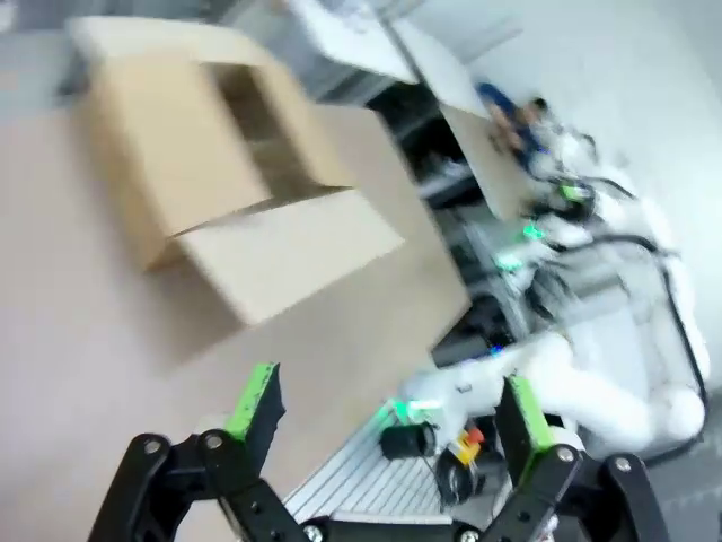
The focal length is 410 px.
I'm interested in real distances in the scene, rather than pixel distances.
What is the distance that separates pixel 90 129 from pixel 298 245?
33.2 centimetres

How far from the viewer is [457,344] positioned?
6.852 feet

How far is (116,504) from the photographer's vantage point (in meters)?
0.072

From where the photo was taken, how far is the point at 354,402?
64.9cm

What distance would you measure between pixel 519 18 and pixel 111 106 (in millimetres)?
3633

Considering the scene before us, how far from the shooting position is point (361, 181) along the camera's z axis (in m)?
0.899

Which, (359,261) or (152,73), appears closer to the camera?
(152,73)

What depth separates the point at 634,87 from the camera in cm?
261.3

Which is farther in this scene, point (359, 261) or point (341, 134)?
point (341, 134)

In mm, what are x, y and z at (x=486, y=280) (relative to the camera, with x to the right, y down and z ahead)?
(573, 15, 1820)

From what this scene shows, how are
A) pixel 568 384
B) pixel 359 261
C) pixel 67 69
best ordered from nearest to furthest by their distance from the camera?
pixel 359 261 < pixel 568 384 < pixel 67 69

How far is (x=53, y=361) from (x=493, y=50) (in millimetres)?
3790

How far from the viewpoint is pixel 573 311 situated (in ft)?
6.762

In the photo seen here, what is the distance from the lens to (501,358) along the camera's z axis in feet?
2.856

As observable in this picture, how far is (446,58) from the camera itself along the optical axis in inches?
91.80

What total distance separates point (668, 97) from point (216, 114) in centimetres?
363.5

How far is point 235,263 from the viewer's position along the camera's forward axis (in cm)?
41.2

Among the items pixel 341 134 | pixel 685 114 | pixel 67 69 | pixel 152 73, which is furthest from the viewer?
pixel 685 114

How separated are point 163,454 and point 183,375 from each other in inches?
15.66

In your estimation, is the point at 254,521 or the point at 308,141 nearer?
the point at 254,521

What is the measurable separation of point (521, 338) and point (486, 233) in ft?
1.754

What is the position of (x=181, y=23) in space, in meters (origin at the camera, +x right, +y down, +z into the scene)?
(-0.289, -0.406, 0.522)

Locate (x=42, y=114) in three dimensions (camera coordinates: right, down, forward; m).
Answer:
(-0.413, -0.210, 0.383)
